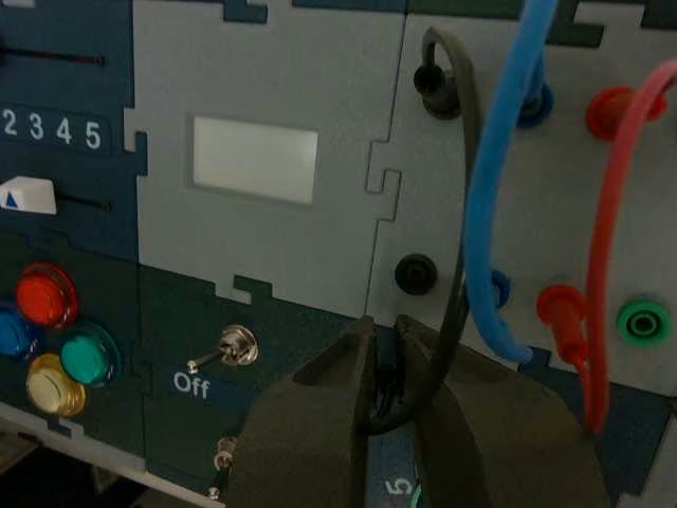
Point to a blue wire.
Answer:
(492, 159)

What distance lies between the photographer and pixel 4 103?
19.1 centimetres

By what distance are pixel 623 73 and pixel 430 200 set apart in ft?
0.200

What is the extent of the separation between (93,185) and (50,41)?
0.055 meters

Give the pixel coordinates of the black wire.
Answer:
[472, 116]

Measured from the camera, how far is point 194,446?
20.3 centimetres

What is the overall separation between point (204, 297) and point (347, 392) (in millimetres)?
112

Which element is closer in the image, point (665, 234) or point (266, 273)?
point (665, 234)

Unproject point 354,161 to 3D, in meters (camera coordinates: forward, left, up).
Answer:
(0.145, -0.005, 0.030)

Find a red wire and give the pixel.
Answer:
(608, 212)

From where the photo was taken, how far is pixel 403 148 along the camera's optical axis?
0.139 m

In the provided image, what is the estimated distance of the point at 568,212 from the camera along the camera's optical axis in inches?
4.98

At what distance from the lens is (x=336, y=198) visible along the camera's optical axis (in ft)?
0.495

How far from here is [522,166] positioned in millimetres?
128

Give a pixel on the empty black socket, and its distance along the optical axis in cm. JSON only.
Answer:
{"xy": [415, 273], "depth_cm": 14.6}

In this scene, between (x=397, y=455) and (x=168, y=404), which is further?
(x=168, y=404)

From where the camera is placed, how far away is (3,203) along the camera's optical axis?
18.5 centimetres

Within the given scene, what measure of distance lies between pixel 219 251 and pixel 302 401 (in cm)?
10.4

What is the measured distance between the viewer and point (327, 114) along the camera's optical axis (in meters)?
0.145

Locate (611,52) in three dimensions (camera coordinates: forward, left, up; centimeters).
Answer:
(11.4, -7.1, 5.3)

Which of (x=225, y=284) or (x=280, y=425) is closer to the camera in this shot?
(x=280, y=425)
